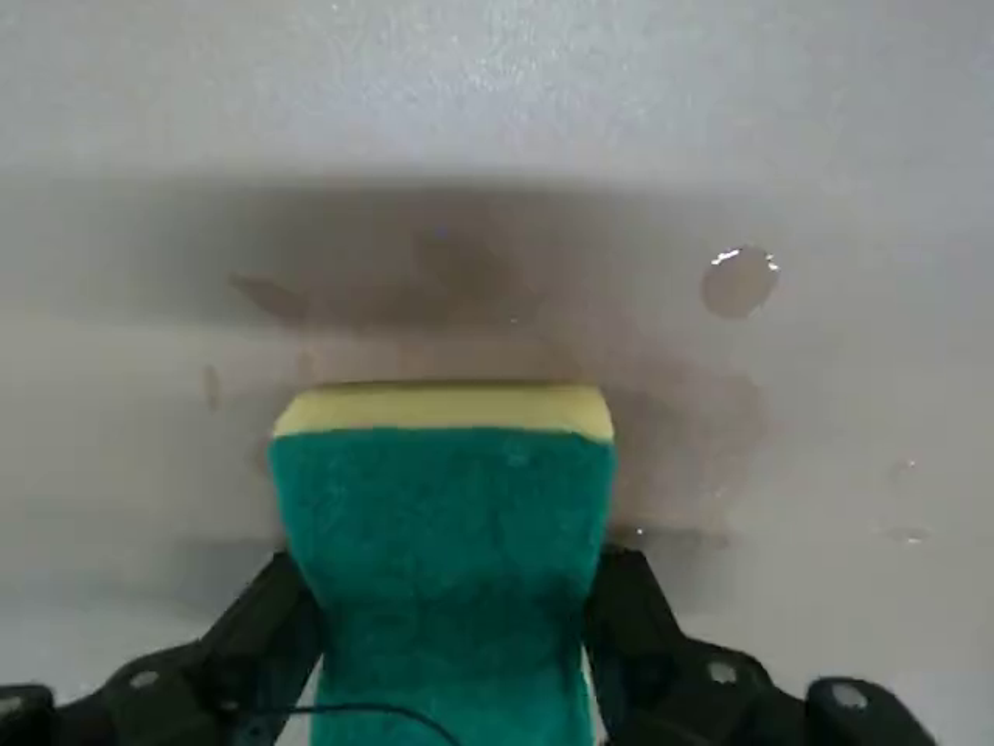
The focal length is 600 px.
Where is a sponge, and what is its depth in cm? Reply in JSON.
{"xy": [443, 508], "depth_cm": 11.3}
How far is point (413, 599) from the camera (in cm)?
12.0
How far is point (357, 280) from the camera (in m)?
0.129
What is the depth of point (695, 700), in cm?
8.7
